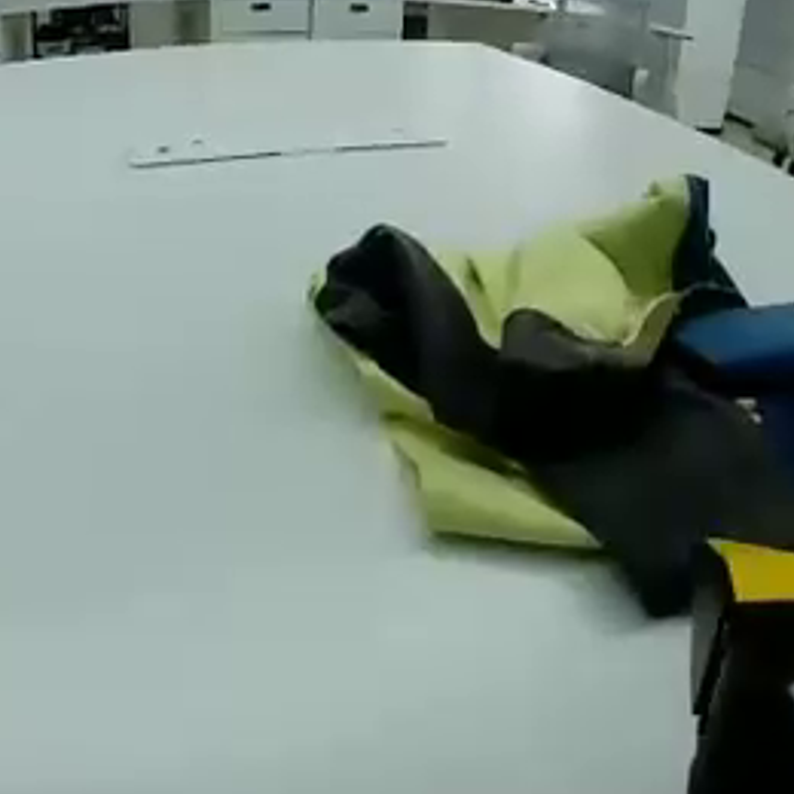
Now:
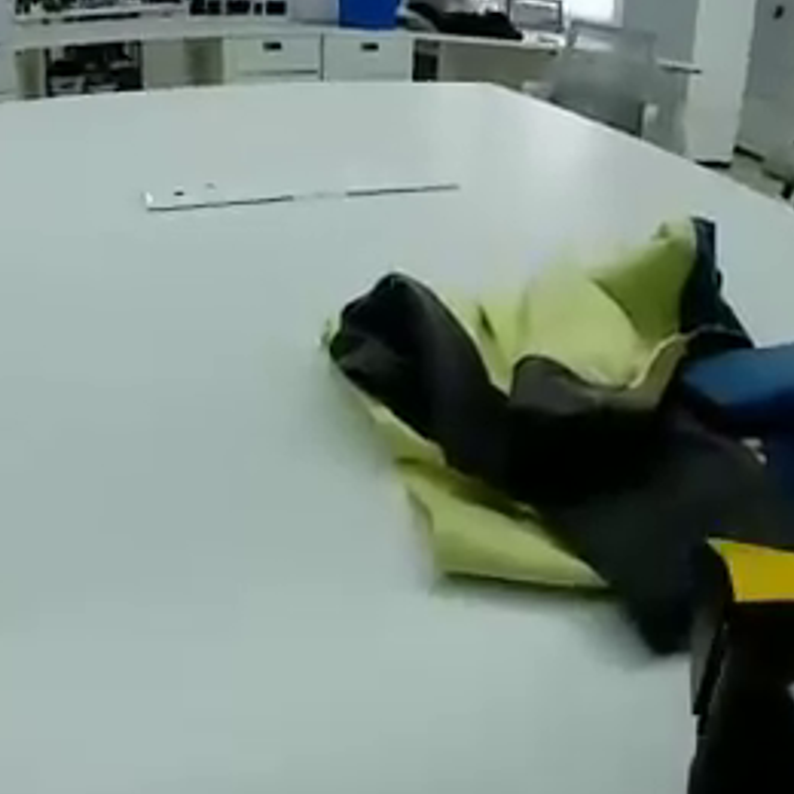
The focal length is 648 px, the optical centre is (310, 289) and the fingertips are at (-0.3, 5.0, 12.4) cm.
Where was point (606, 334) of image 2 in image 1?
[598, 289]
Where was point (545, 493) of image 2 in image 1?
[535, 449]
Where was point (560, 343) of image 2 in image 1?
[551, 297]
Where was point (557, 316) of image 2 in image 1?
[548, 270]
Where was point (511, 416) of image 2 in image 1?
[501, 370]
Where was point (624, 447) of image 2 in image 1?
[616, 403]
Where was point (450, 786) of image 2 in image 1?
[442, 758]
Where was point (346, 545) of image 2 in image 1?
[335, 511]
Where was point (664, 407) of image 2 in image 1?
[657, 365]
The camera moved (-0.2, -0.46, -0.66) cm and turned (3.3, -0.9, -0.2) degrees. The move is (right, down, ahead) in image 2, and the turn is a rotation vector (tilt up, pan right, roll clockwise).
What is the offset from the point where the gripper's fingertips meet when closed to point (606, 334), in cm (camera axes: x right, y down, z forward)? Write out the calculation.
Same point in image 1: (598, 289)
Lens distortion: too large to triangulate
Estimated depth ≈ 30.9 cm
Right of the camera ≈ 15.2 cm
Down from the camera ≈ 2.3 cm
Offset = (right, down, depth) − fingertips = (15.2, 2.3, 30.9) − (-0.3, 5.0, 12.4) = (15.5, -2.7, 18.5) cm
Would the fingertips close on that exact spot? no
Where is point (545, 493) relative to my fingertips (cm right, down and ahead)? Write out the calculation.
Same point in image 1: (535, 449)
Lens distortion: too large to triangulate
Estimated depth ≈ 23.4 cm
Right of the camera ≈ 9.2 cm
Down from the camera ≈ 8.0 cm
Offset = (right, down, depth) − fingertips = (9.2, 8.0, 23.4) − (-0.3, 5.0, 12.4) = (9.5, 3.0, 11.0) cm
Would the fingertips close on that exact spot? no
